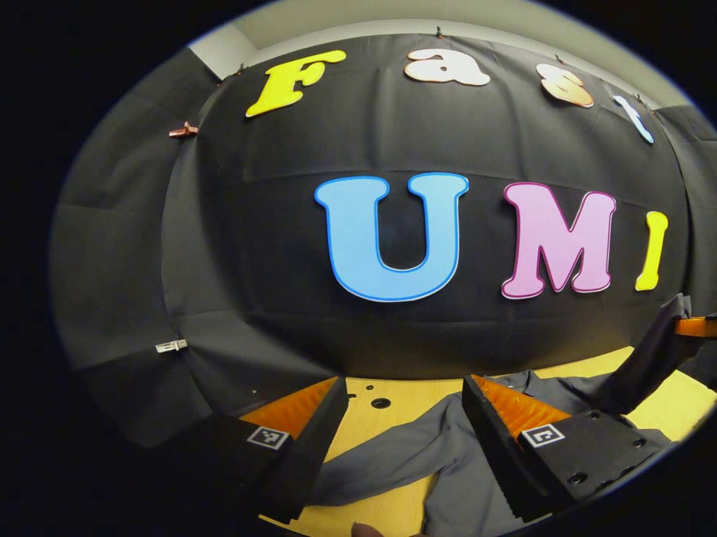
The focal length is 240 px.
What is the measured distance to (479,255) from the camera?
0.49 metres

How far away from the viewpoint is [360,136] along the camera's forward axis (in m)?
0.49

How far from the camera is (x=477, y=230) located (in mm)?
480

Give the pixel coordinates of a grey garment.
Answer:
(463, 462)

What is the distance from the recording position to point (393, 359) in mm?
634

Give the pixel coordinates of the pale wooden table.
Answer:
(366, 421)

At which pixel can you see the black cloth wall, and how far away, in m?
(388, 328), 0.586 m

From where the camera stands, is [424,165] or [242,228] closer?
[424,165]

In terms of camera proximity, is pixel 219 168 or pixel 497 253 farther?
pixel 219 168

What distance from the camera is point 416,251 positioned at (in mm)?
516

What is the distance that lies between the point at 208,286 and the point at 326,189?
459mm

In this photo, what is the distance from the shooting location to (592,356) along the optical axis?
46.2cm

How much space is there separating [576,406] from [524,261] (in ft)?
1.64

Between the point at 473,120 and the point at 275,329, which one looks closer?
the point at 473,120

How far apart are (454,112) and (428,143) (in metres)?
0.14

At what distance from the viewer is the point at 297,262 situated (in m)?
0.57

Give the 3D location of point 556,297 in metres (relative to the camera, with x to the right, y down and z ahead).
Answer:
(0.502, 0.086, 0.457)

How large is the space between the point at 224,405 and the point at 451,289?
2.564 ft

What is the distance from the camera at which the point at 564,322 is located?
0.47m

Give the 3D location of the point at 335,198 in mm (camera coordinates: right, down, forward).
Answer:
(-56, -181, 523)
